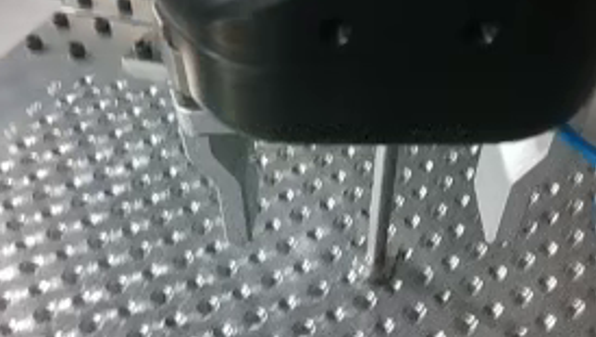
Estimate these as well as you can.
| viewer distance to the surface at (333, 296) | 0.27 meters. |
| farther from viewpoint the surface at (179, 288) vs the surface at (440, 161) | The surface at (440, 161). |
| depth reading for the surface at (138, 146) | 0.34 meters. |
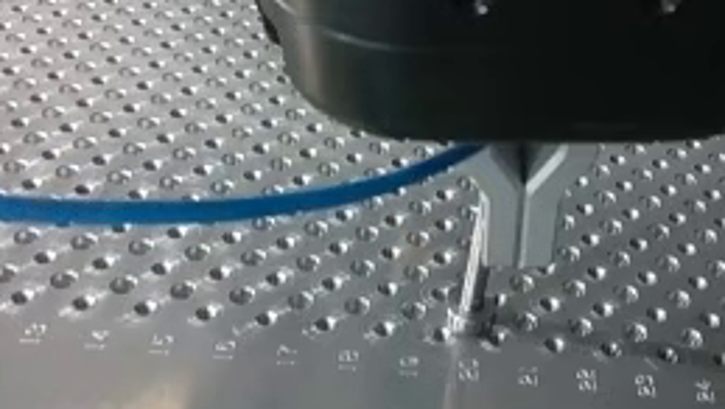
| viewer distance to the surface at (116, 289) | 0.30 meters. |
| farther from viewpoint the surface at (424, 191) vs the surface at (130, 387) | The surface at (424, 191). |
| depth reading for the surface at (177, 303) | 0.30 meters. |
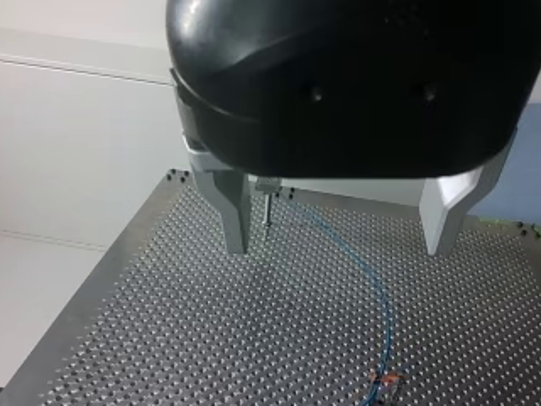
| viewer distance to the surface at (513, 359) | 0.75 meters. |
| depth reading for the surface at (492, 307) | 0.85 meters. |
